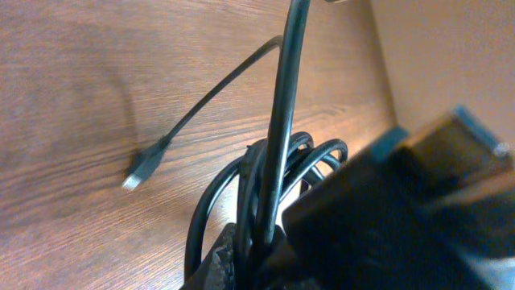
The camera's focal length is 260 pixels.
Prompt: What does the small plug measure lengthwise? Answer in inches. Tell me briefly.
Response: Looks like 2.2 inches.

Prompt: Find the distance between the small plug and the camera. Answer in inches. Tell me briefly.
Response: The camera is 9.0 inches from the small plug.

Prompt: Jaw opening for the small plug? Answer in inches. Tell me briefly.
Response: My estimate is 0.8 inches.

